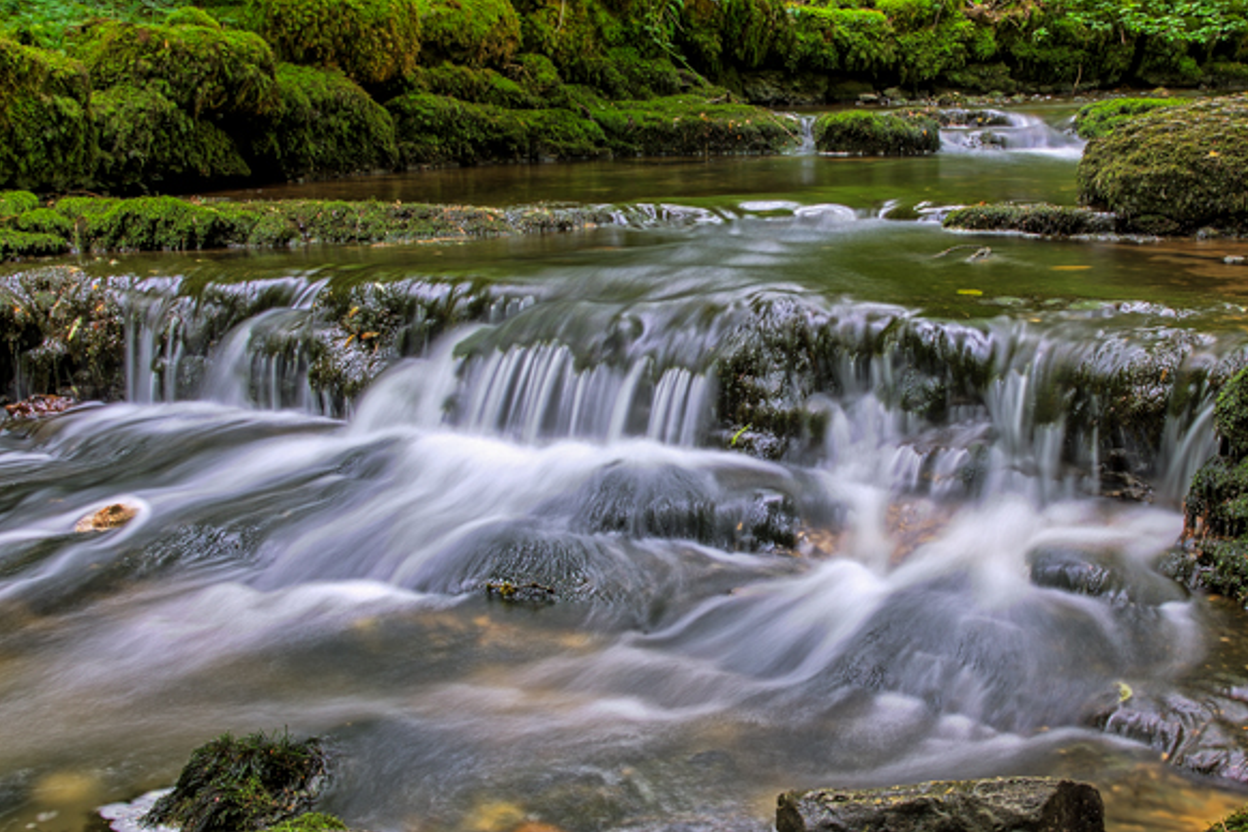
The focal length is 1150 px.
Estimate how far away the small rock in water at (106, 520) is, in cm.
582.0
